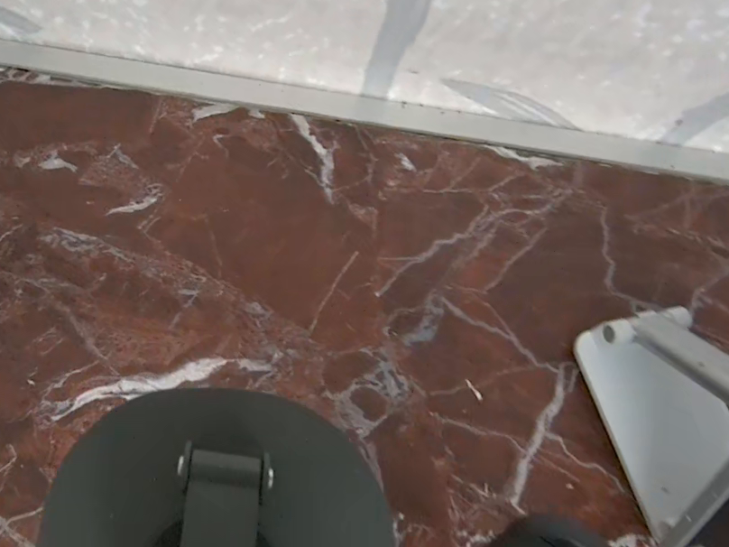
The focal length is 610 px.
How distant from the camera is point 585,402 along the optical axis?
14.80 inches

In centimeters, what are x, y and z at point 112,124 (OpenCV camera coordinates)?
(-16.6, -9.3, 37.7)

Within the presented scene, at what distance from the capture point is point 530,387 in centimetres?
37.2

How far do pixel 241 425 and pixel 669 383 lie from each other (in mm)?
293

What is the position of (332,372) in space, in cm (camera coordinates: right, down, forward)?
(-2.1, 5.2, 34.6)

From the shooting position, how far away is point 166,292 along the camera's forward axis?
0.340 meters

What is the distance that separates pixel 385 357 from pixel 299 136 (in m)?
0.148

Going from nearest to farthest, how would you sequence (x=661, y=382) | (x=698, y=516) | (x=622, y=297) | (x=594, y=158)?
(x=698, y=516)
(x=661, y=382)
(x=622, y=297)
(x=594, y=158)

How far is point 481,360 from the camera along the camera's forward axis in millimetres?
371

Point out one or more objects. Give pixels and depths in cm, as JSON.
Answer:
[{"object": "white stand", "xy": [667, 417], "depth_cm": 36.9}, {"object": "dark round-based stand", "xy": [207, 521], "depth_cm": 12.1}]

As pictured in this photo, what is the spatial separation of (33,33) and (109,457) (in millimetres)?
384

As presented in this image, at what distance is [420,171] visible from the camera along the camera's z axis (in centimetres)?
41.7

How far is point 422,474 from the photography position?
0.335m

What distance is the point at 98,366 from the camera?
1.022ft

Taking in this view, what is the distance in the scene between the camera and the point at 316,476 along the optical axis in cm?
14.5

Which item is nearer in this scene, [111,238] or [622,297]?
[111,238]

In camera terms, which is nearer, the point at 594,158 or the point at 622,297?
the point at 622,297

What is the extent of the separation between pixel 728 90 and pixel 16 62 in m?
0.467
